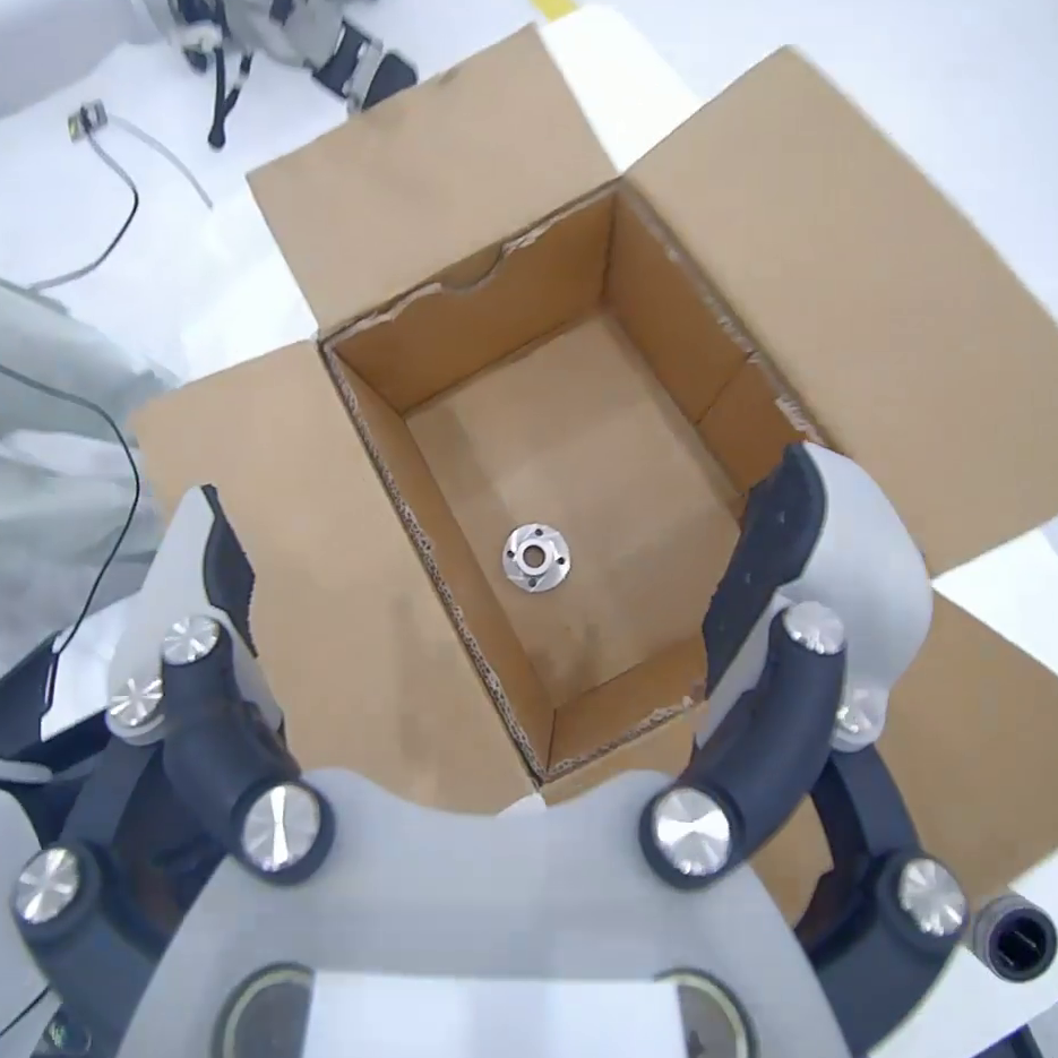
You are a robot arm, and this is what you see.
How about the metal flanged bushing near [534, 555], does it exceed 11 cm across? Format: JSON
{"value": false}
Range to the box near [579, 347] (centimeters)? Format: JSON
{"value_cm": 50}
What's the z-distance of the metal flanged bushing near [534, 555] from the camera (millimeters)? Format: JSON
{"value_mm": 451}
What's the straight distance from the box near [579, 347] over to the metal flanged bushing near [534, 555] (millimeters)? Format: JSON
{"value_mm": 192}
